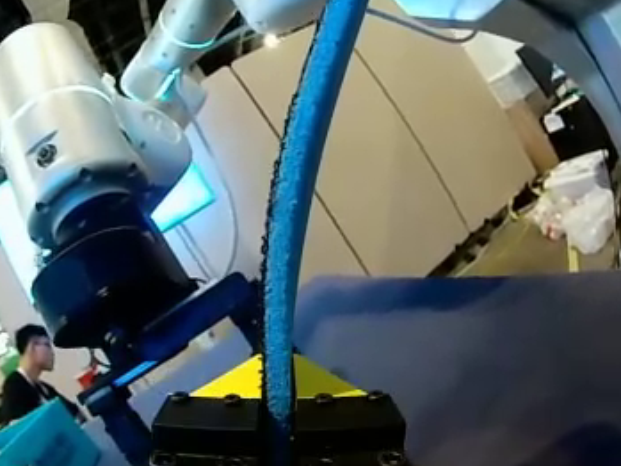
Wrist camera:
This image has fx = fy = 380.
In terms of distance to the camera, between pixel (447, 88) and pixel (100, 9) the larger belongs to pixel (100, 9).
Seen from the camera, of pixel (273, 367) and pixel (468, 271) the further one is pixel (468, 271).
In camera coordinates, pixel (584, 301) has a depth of 0.26 m.
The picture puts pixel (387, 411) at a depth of 0.08 m.
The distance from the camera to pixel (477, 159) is 2.52 m.
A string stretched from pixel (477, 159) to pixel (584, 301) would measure 2.53 m.
